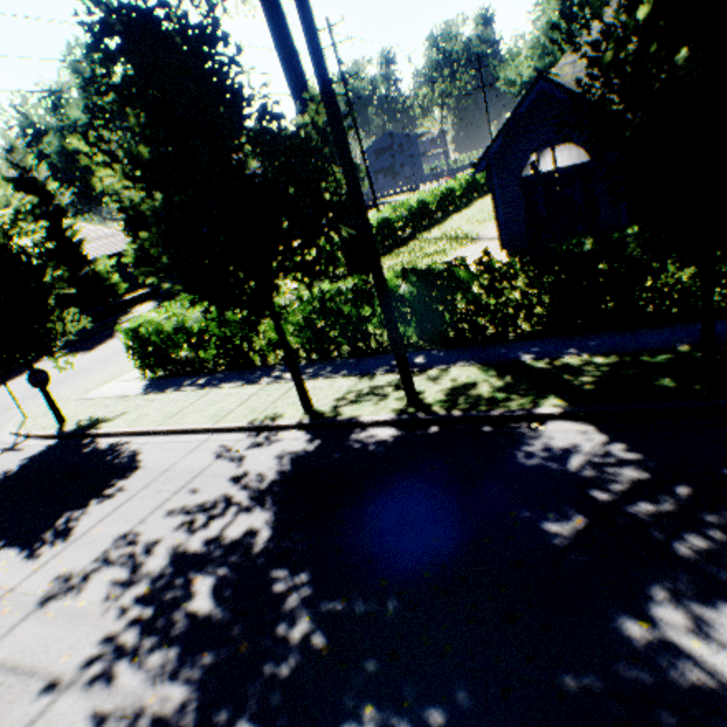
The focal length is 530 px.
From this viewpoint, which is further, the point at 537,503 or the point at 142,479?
the point at 142,479

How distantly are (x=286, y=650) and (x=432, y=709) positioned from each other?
169cm

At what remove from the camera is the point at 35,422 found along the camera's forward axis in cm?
1571

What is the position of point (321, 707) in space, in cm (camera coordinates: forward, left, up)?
(435, 36, -295)

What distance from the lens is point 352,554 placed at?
20.2 ft

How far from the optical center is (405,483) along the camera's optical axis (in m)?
7.28

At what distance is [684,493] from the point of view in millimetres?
5412

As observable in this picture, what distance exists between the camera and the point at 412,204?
3423cm

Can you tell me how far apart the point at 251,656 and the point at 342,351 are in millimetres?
9278

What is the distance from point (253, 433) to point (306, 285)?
10.2 feet

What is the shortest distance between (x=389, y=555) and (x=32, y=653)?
4285mm

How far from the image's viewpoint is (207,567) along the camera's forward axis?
22.4 feet

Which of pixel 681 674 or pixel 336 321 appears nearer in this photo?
pixel 681 674

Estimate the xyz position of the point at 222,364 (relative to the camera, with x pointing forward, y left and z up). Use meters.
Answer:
(15.20, 3.87, -0.08)

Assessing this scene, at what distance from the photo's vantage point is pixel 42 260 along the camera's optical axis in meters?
13.3

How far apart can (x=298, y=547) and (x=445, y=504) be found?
76.2 inches

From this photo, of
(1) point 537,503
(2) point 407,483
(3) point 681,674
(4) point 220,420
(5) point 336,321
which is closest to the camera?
(3) point 681,674

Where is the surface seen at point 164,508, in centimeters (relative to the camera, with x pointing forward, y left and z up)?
(872, 318, -237)

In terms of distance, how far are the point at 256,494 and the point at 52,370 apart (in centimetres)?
1863

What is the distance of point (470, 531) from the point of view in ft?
19.4

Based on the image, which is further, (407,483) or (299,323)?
(299,323)

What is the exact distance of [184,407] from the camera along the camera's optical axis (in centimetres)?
1311

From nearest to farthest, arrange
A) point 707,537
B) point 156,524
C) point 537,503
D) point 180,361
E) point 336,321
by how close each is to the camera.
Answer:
point 707,537 → point 537,503 → point 156,524 → point 336,321 → point 180,361
